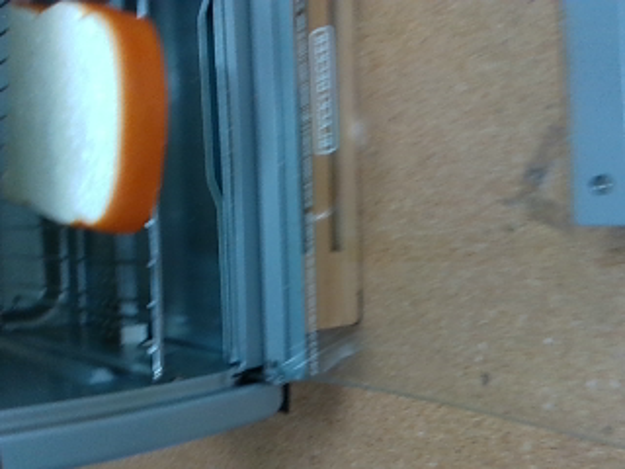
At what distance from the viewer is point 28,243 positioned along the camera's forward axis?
0.451 meters

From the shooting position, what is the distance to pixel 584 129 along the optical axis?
20.4 centimetres

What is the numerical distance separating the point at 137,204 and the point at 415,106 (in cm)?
15.8

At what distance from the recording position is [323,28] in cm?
28.9

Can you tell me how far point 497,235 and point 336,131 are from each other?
0.093 meters

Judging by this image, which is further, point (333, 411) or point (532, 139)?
point (333, 411)

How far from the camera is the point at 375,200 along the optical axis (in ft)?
1.133

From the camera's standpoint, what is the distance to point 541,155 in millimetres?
276

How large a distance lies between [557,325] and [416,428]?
0.102m

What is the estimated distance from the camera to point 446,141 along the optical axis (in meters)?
0.311

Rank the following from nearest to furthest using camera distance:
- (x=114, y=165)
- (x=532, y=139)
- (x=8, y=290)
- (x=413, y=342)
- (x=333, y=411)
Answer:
(x=114, y=165), (x=532, y=139), (x=413, y=342), (x=333, y=411), (x=8, y=290)

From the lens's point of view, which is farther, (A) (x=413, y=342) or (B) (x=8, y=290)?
(B) (x=8, y=290)

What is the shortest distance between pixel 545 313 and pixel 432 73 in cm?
13.5

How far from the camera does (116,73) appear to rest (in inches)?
9.38

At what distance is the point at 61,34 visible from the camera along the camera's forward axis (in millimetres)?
270

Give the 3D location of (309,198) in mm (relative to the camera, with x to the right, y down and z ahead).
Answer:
(-7, -17, 297)

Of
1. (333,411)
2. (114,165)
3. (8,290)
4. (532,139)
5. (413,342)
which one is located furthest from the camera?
(8,290)

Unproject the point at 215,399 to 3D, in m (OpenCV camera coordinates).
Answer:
(-0.050, 0.078, 0.280)

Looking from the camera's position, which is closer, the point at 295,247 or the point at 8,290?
the point at 295,247

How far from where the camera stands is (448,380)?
0.314 m

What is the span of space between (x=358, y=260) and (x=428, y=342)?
0.065 meters

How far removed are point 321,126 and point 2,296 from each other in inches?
11.32

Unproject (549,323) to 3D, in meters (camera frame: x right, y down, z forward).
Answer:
(0.104, 0.041, 0.275)
